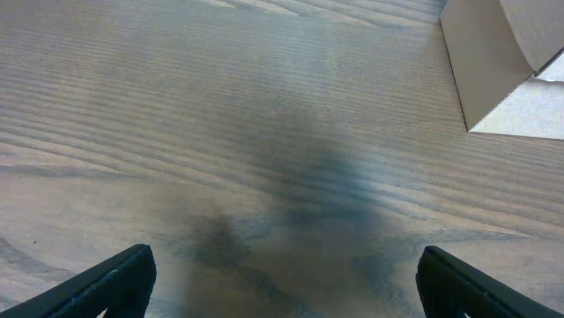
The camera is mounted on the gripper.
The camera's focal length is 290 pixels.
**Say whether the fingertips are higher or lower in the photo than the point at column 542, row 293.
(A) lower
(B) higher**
B

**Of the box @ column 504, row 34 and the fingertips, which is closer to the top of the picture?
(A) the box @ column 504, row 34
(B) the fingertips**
A

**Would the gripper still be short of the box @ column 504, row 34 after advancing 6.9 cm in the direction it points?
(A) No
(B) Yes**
B

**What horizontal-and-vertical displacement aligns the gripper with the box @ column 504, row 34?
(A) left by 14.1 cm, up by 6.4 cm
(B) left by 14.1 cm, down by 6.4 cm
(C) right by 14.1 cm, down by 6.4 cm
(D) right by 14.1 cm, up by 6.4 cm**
D

